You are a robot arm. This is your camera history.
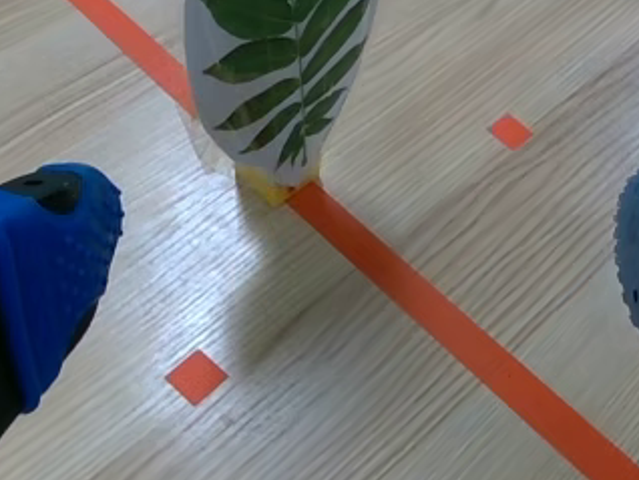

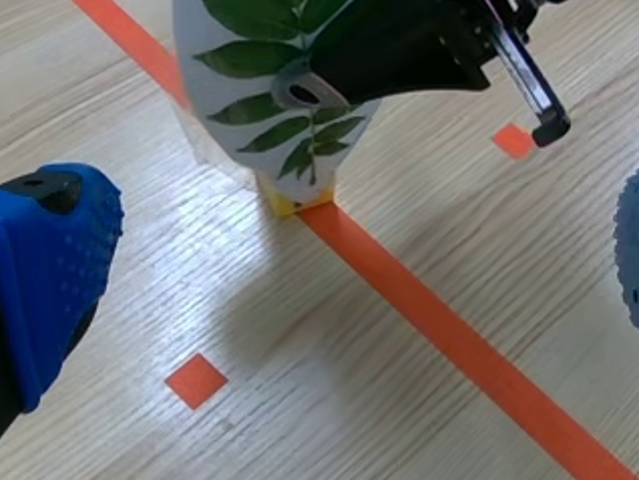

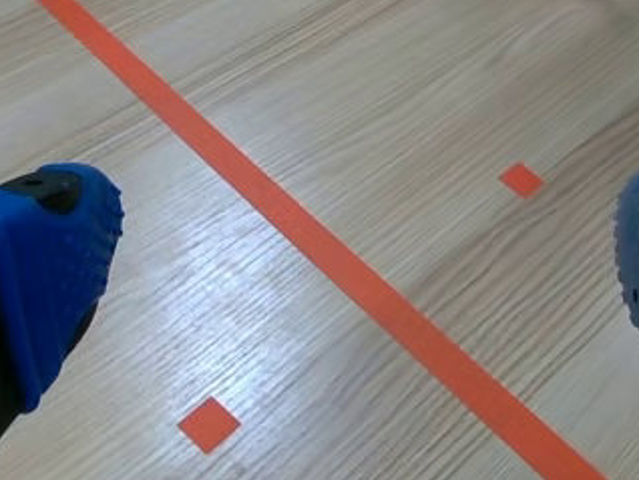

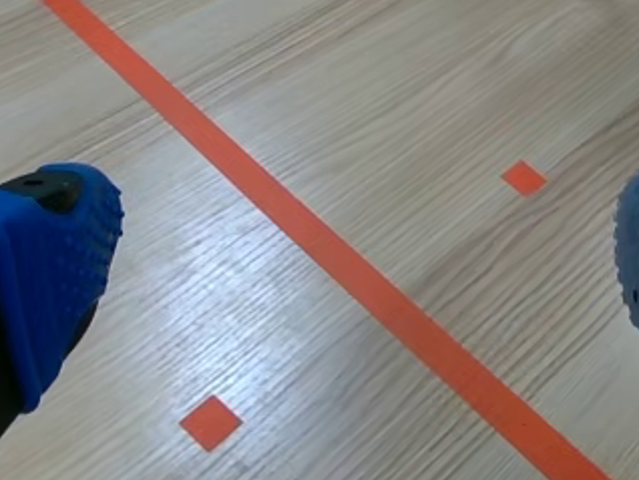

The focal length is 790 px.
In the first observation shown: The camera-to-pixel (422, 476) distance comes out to 33 cm.
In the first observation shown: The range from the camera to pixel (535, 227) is 40 cm.
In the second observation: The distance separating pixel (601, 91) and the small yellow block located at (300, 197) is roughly 21 cm.
